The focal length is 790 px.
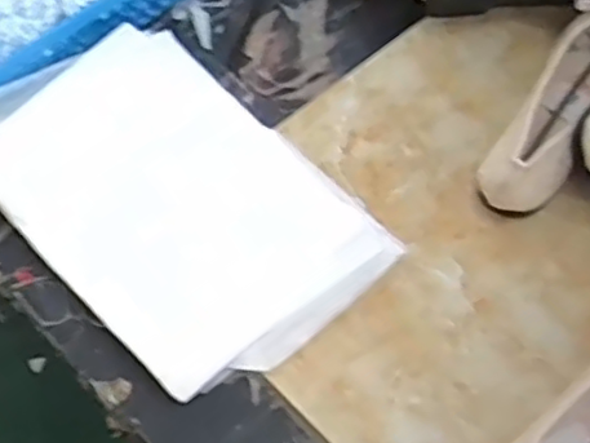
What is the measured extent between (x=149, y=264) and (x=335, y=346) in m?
0.165

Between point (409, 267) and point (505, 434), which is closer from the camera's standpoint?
point (505, 434)

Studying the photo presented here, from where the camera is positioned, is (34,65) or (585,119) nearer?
(585,119)

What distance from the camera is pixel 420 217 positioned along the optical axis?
626 millimetres

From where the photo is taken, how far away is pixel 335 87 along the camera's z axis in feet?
2.313

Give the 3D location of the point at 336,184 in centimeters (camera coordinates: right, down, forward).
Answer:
(3.2, -3.0, 65.3)

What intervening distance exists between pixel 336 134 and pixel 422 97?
3.49 inches

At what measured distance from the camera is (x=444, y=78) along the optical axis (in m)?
0.710

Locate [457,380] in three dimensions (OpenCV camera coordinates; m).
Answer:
(0.112, 0.112, 0.554)

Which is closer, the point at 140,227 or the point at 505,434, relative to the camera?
the point at 505,434

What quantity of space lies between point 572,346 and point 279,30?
402mm

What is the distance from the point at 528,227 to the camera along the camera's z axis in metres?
0.628

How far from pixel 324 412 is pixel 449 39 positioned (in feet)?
1.210

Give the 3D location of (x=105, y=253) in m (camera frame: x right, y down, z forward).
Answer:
(-0.153, 0.026, 0.620)

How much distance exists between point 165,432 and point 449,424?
19.8 centimetres

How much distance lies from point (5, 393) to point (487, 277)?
99.5 centimetres

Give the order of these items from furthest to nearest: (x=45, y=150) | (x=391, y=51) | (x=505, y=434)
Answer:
(x=391, y=51) → (x=45, y=150) → (x=505, y=434)

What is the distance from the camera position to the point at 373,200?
64.0cm

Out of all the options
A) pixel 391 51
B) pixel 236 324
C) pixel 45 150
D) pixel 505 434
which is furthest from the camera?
pixel 391 51

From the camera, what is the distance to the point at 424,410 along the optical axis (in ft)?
1.782

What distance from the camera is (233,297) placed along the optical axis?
60.4 cm

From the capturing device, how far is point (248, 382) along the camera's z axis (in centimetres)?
56.1

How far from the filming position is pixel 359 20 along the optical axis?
791 millimetres
